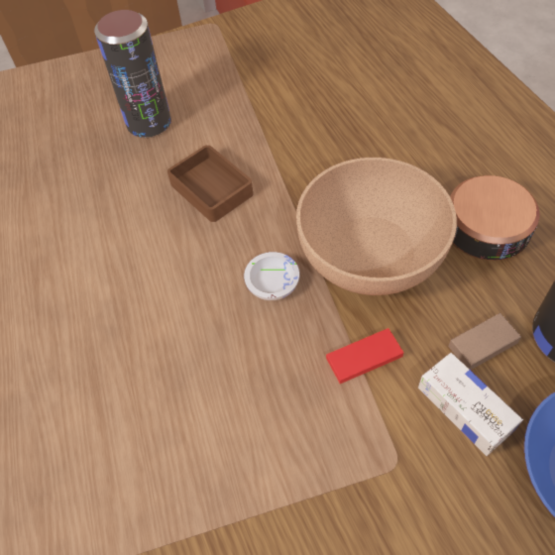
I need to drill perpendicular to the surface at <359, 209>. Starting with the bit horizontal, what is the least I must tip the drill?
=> 52°.
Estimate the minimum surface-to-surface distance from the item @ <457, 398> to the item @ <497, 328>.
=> 0.01 m.
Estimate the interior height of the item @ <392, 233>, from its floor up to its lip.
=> 0.05 m.
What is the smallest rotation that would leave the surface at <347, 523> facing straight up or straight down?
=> 0°.
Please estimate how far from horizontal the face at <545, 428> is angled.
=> 48°.
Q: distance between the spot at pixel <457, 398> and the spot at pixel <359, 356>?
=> 0.09 m.
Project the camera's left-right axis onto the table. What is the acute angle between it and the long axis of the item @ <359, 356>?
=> 24°.
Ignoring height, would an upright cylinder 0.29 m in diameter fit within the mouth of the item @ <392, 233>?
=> No.
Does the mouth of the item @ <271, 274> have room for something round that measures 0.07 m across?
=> No.
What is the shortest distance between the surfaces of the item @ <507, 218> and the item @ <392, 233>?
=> 0.01 m.
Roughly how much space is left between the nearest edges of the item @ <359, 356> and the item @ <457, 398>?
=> 0.03 m.
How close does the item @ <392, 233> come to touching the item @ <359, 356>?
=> 0.03 m.
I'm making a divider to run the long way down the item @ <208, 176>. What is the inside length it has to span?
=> 0.07 m.
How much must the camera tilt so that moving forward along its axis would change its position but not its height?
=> 56°.
